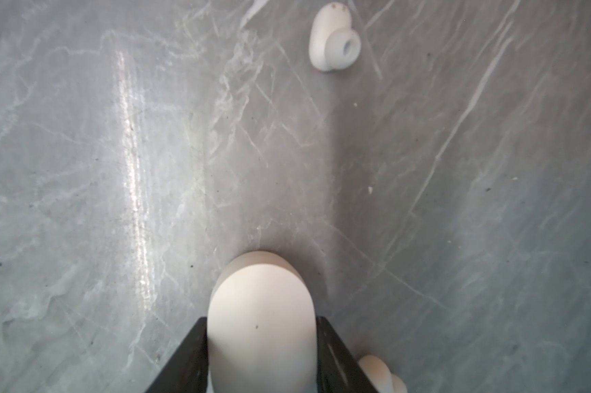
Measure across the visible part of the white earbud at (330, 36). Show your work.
Physical size ≈ 1.8 cm
Edges: (309, 39), (357, 33)
Size in pixels = sqrt((357 - 309)^2 + (39 - 33)^2) = 48 px
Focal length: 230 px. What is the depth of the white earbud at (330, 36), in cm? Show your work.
Depth = focal length * physical size / size in pixels = 230 * 1.8 / 48 = 8.6 cm
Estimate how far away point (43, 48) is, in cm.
9.3
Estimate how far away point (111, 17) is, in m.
0.093
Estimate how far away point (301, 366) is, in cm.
8.1
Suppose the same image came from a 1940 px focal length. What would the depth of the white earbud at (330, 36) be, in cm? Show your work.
Depth = focal length * physical size / size in pixels = 1940 * 1.8 / 48 = 72.8 cm
